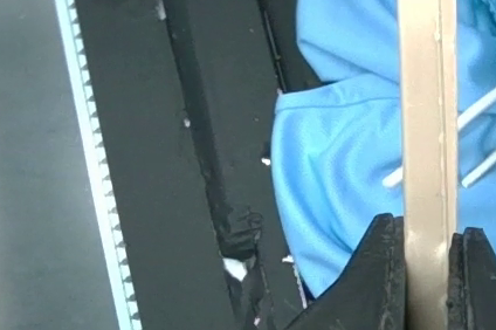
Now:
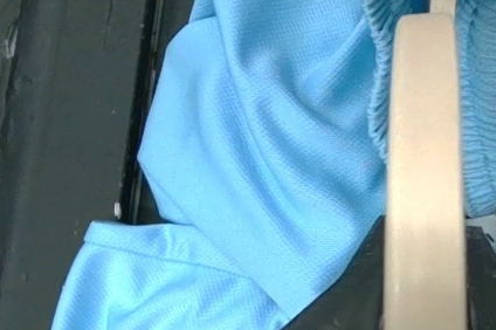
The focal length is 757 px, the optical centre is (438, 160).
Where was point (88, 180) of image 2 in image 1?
[254, 78]
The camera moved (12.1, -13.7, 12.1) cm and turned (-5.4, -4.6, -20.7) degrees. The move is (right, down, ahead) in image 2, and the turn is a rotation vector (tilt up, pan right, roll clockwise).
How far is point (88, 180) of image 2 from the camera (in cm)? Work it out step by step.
Same point in image 1: (254, 78)
Lens distortion: small
Without the rotation = (254, 78) rotated by (5.4, 4.6, 20.7) degrees = (367, -42)
Parallax in x = 367 - 88 = 279 px
Pixels from centre = 367 - 438 = -71 px
Depth = (focal length * move right - pixels from centre * move ahead) / parallax = (757 * 12.1 - (-71) * 12.1) / 279 = (9159.7 - (-859.1)) / 279 = 10018.8 / 279 = 35.9 cm
